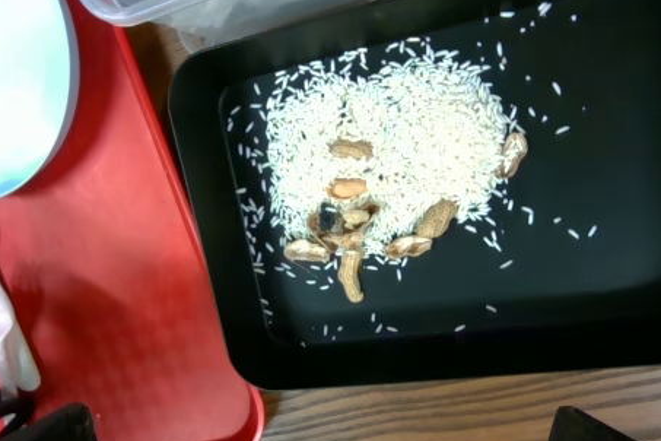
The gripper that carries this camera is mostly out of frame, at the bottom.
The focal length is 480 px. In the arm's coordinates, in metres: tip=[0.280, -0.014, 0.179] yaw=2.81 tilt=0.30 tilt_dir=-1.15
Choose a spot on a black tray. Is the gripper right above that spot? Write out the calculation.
Black tray: pixel (657, 292)
Spot straight below the gripper: (388, 248)
Offset right in the image ≈ 0.142 m
Offset up in the image ≈ -0.016 m
Image right, in the arm's axes = (cos(yaw), sin(yaw)) = (cos(2.81), sin(2.81)) = (-0.946, 0.326)
Image up, in the arm's axes = (-sin(yaw), cos(yaw)) = (-0.326, -0.946)
Move = offset right × image right + offset up × image up = 0.142 × (-0.946, 0.326) + (-0.016) × (-0.326, -0.946) = (-0.129, 0.061) m
Target = tip + move = (0.280, -0.014) + (-0.129, 0.061) = (0.151, 0.047) m
Length of the move = √((-0.129)² + 0.061²) = 0.143 m
Lined up (within 0.02 m)? 0.143 ≥ 0.02, so no
